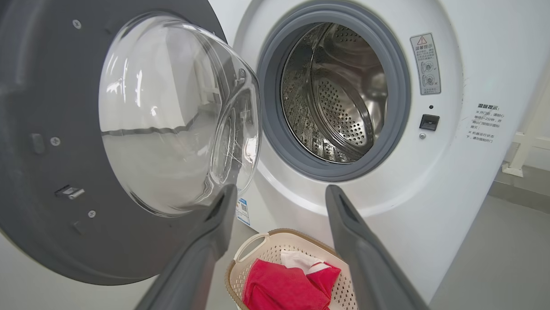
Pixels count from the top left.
Query: What is the depth value of the spot at pixel (324, 276)?
(A) 29.8 centimeters (B) 48.9 centimeters
Result: B
Query: At what distance from the camera does the spot at pixel (392, 70) appear?
(A) 56.6 centimeters (B) 33.6 centimeters (C) 95.6 centimeters
Result: B
Query: Estimate the distance from the camera to the spot at pixel (259, 224).
(A) 110.6 centimeters (B) 45.5 centimeters (C) 70.9 centimeters
Result: C
Query: Which would the camera see as farther away: the spot at pixel (389, 174) or the spot at pixel (487, 256)?
(A) the spot at pixel (487, 256) (B) the spot at pixel (389, 174)
Result: A
Query: Depth of the spot at pixel (485, 30) from the viewer?
(A) 38.1 centimeters (B) 24.4 centimeters
Result: B
Query: Report the depth value at the spot at pixel (365, 93).
(A) 144.0 centimeters (B) 70.1 centimeters
Result: B
